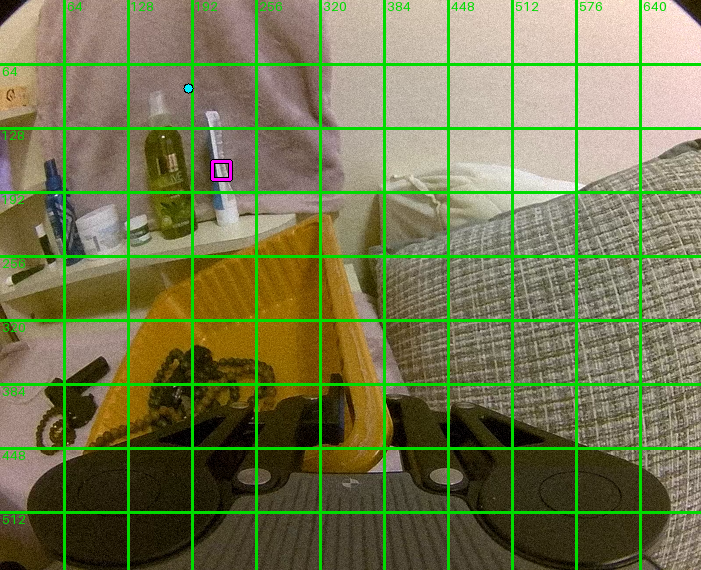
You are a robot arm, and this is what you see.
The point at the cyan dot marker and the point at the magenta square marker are 5 inches apart.
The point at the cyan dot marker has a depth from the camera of 11 inches.
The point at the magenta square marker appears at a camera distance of 13 inches.
